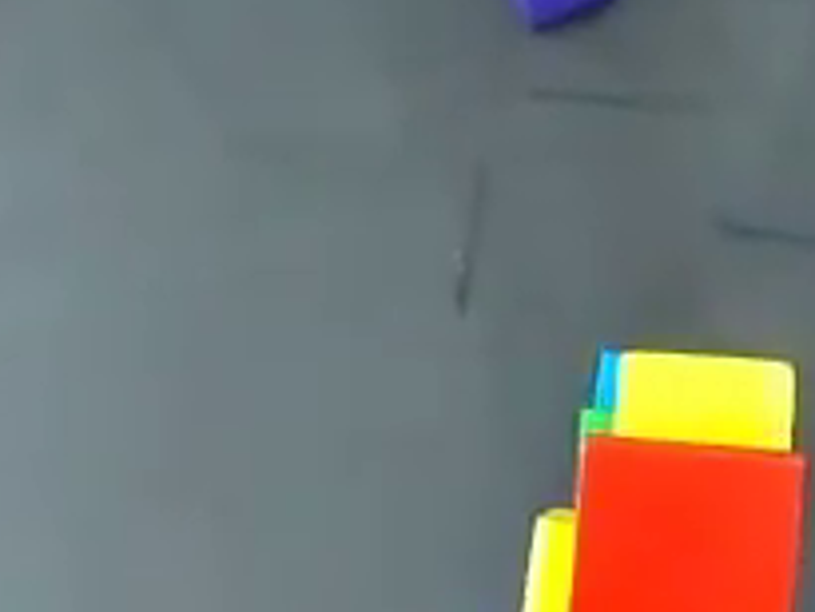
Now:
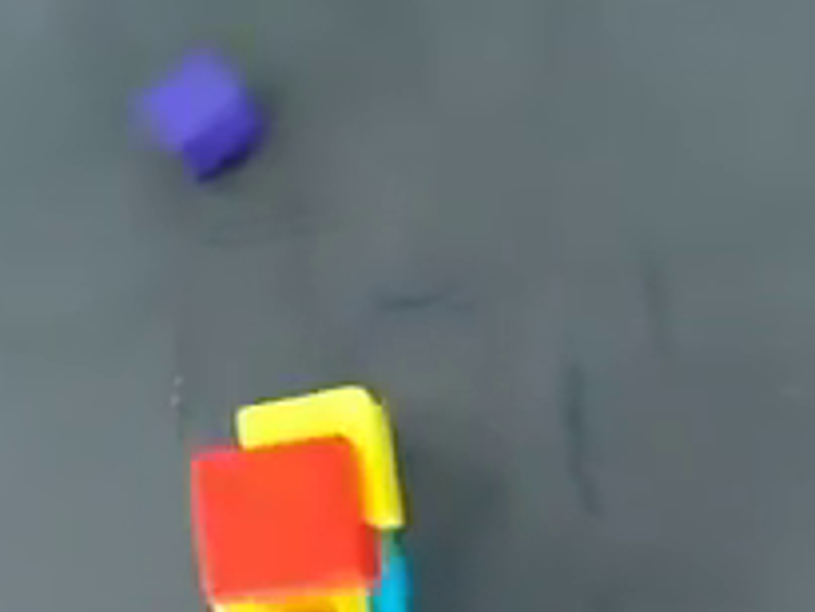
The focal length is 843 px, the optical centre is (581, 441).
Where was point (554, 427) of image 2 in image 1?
out of view
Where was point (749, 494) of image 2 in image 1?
out of view
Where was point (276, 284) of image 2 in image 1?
[603, 166]
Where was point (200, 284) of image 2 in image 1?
[510, 143]
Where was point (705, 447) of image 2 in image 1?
out of view
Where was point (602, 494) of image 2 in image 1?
out of view
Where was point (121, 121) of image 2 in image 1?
out of view
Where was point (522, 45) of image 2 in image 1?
out of view
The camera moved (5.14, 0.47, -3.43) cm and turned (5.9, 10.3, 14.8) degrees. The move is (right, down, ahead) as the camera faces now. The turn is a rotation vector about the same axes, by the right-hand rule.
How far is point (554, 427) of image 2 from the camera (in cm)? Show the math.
Match in image 1: out of view, so can't triangulate
Depth ≈ 27.4 cm
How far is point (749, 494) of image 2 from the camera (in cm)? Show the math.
Match in image 1: out of view, so can't triangulate
Depth ≈ 27.6 cm
